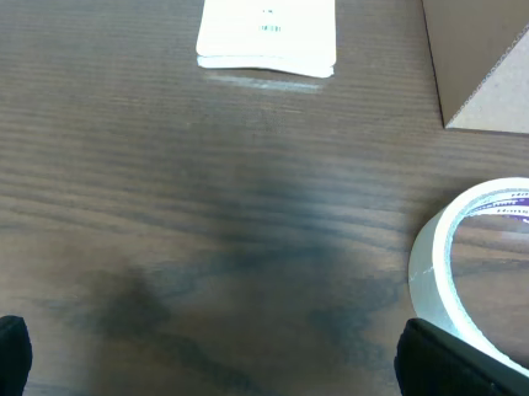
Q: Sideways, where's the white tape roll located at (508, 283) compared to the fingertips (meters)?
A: 0.134 m to the right
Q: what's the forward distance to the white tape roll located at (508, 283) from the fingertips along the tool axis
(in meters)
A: around 0.072 m
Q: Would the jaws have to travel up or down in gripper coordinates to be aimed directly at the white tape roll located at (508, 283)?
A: down
